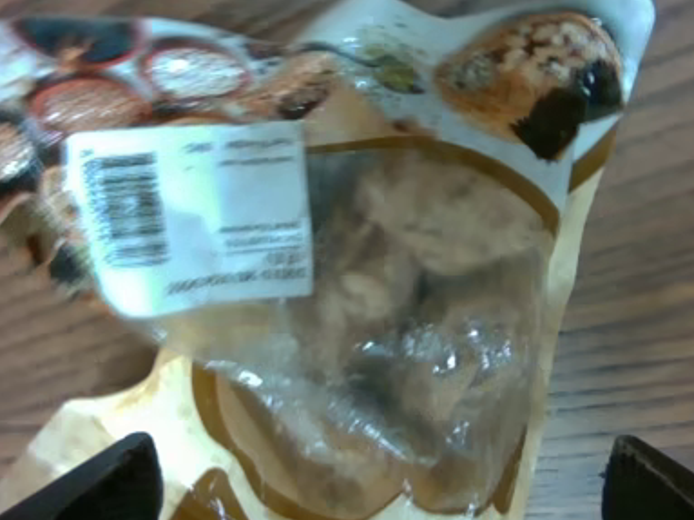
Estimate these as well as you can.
Operator: From the camera's view, is it untrue that the label at 189,191 is not to the left of the packet at 361,171?
Robot: yes
Operator: Numbering the items starting from the image's left edge, which gets number 1, the label at 189,191 or the packet at 361,171?
Robot: the label
